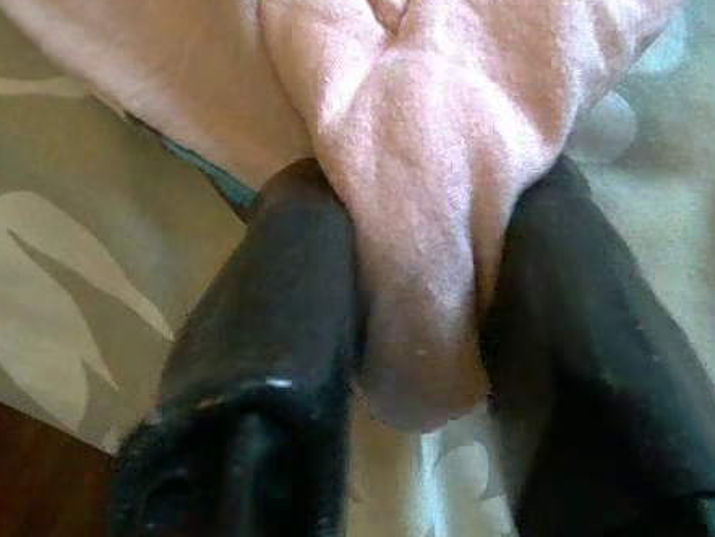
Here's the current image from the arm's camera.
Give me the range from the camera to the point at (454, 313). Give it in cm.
About 7.2 centimetres from the camera.
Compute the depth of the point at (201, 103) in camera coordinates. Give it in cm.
Maybe 10.1 centimetres.
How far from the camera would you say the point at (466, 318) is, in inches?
The depth is 2.9 inches.
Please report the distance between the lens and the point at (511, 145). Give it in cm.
About 7.2 centimetres from the camera.
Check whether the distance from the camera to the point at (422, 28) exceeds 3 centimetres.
Yes
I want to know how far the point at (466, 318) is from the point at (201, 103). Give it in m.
~0.055 metres
